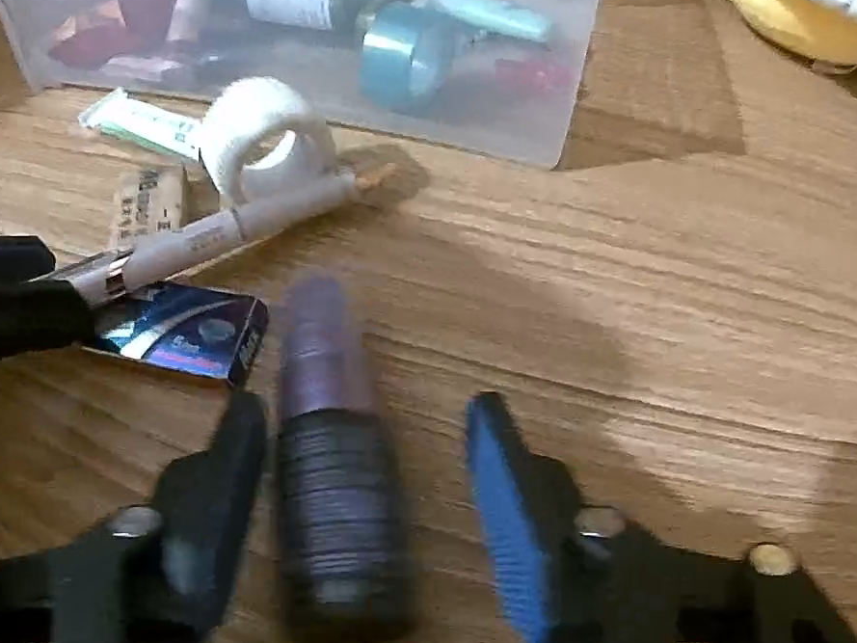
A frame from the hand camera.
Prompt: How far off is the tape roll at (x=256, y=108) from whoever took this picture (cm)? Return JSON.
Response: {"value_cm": 16.2}

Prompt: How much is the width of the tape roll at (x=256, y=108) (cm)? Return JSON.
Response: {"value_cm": 3.5}

